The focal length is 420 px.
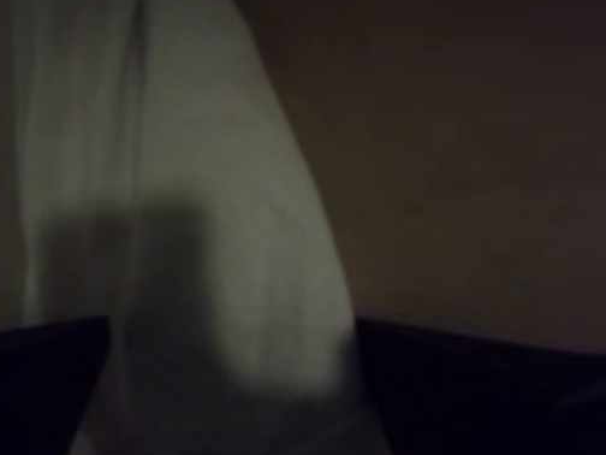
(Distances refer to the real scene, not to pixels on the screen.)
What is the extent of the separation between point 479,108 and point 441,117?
11 mm

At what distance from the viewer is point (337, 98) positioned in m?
0.116

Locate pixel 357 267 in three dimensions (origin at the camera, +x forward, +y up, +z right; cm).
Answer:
(11.3, -1.1, 1.5)

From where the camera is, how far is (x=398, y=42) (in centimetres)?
10.7

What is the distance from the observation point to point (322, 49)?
0.384 ft

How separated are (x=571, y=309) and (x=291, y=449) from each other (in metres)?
0.091

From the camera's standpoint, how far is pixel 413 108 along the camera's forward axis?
107 millimetres

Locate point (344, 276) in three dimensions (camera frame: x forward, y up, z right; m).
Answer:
(0.110, -0.013, 0.011)

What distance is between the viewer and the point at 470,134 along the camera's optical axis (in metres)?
0.100

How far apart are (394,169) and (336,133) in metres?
0.020

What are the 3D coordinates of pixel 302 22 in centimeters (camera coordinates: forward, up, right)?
(11.9, 6.4, 0.2)

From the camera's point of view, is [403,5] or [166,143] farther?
[166,143]

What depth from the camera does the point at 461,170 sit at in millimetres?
102

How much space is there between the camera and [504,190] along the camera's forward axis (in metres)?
0.097

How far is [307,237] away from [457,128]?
50 mm

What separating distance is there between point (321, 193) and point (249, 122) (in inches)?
1.17

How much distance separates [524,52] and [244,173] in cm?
8.6

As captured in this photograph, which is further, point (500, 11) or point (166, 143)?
point (166, 143)

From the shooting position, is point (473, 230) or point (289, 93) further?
point (289, 93)

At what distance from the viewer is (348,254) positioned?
0.113 m

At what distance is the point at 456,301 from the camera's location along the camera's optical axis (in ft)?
0.340
